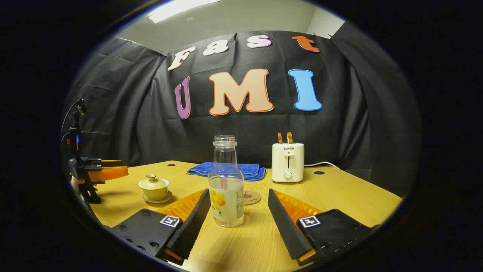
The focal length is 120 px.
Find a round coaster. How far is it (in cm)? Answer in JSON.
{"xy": [252, 197], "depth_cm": 30.0}
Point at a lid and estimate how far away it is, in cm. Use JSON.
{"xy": [151, 183], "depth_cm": 21.6}
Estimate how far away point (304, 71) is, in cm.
54.8
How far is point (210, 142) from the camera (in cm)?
71.7
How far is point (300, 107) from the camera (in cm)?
57.5
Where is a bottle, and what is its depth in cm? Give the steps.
Position in the image: (225, 176)
Endpoints: (208, 181), (243, 181)
Span in the image = 243 - 208 = 35 px
True span ≈ 5.4 cm
Depth = focal length · true span / span in the image = 120 · 5.4 / 35 = 18.5 cm
